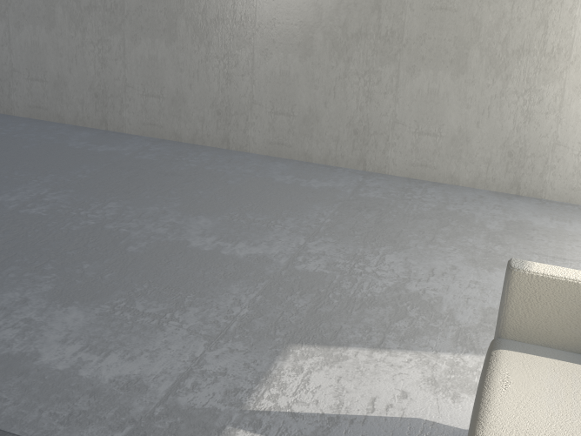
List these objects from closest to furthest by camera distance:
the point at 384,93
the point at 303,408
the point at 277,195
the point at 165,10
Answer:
the point at 303,408 < the point at 277,195 < the point at 384,93 < the point at 165,10

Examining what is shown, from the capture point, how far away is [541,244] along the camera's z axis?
13.6ft

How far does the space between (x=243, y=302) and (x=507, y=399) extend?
1.47m

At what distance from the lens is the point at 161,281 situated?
3.41 metres

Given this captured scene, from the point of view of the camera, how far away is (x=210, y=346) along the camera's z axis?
2.91 meters

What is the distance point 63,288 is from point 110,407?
92 centimetres

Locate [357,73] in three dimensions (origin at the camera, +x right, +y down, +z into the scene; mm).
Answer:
(432, -939, 5007)

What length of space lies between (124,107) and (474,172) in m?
2.56

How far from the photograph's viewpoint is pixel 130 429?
7.90ft

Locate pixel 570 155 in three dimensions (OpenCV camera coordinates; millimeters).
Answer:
(1710, -382, 4729)

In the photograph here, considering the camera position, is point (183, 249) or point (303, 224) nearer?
point (183, 249)

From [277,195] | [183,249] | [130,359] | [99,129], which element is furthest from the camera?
[99,129]

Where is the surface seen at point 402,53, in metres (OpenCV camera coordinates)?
(0.71, -1.04, 4.87)

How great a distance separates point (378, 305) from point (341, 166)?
206cm

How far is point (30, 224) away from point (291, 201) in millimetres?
1472

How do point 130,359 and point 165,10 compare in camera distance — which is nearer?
point 130,359

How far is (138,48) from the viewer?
18.0ft

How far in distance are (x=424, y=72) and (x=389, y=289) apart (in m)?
1.89

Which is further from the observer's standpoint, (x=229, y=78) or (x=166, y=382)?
(x=229, y=78)

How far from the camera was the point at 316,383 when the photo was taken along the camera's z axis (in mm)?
2724

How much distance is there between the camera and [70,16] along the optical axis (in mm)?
5581

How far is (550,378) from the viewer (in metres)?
2.13

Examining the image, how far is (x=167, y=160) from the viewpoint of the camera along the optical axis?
202 inches
